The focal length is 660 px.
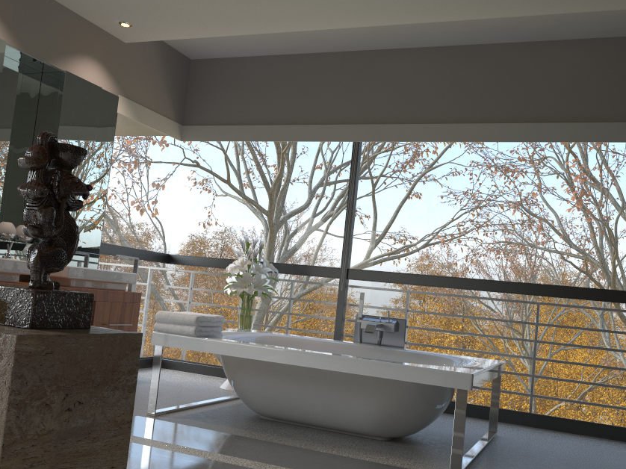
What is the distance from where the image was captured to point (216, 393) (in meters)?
5.10

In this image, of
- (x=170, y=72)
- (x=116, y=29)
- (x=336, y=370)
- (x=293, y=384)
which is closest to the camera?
(x=336, y=370)

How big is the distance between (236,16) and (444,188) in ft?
10.8

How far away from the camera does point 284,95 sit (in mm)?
6086

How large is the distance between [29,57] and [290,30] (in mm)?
1885

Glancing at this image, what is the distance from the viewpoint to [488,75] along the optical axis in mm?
5370

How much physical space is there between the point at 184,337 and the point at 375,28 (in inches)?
116

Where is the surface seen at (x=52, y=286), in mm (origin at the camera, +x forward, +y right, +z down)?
(1274, -497, 99)

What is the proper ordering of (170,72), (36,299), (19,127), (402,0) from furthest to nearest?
(170,72), (19,127), (402,0), (36,299)

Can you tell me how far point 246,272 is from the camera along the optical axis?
5.39 metres

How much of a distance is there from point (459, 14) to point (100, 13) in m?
2.68

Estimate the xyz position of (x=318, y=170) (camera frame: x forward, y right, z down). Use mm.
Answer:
(8033, 69, -772)

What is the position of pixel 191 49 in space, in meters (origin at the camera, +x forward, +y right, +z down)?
(6.28, -1.14, -1.73)

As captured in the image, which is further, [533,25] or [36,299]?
[533,25]

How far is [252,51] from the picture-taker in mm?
6146

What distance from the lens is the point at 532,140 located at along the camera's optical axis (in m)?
5.15

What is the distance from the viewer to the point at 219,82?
6.38 m

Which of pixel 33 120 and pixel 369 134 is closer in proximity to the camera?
pixel 33 120

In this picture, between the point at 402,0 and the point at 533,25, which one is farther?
the point at 533,25

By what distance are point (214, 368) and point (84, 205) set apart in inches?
74.0

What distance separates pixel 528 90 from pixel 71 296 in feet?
15.3

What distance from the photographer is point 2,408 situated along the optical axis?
42.5 inches

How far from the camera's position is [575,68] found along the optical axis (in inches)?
201
